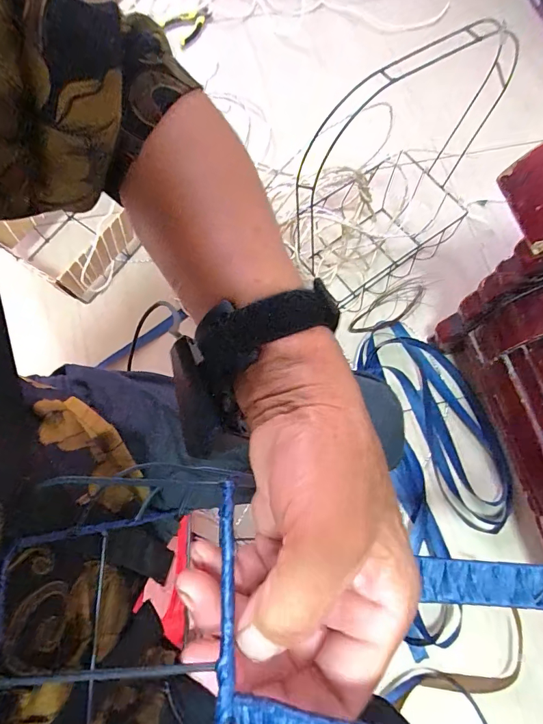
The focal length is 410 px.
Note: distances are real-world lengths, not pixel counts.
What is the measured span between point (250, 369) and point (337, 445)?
56 millimetres

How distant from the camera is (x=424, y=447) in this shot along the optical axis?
0.813 m

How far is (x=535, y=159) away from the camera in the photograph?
1.453ft

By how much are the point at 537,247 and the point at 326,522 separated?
45.1 cm

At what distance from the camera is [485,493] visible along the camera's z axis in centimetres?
78.2

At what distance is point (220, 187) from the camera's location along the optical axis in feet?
0.705

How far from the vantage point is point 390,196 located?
97.0 cm

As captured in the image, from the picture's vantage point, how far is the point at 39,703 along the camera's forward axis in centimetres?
20.9

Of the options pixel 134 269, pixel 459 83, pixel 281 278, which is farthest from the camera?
pixel 134 269

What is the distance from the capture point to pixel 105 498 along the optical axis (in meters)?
0.304

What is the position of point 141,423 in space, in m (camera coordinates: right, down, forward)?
(-0.115, 0.055, 0.358)

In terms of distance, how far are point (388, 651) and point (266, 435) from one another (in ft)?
0.294

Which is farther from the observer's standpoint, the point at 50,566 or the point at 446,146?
the point at 446,146

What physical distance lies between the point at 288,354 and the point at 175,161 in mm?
123

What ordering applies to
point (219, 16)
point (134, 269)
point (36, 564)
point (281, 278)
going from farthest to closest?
point (219, 16), point (134, 269), point (36, 564), point (281, 278)

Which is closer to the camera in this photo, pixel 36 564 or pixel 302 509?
pixel 302 509

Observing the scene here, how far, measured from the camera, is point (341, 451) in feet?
0.495

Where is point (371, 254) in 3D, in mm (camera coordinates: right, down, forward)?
(219, -235, 891)

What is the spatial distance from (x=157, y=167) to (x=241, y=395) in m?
0.127

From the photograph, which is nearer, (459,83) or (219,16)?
(459,83)

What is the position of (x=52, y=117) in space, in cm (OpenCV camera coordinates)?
(-9.7, -10.9, 18.0)

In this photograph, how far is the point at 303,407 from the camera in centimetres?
16.8

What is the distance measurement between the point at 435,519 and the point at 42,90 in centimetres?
81.7
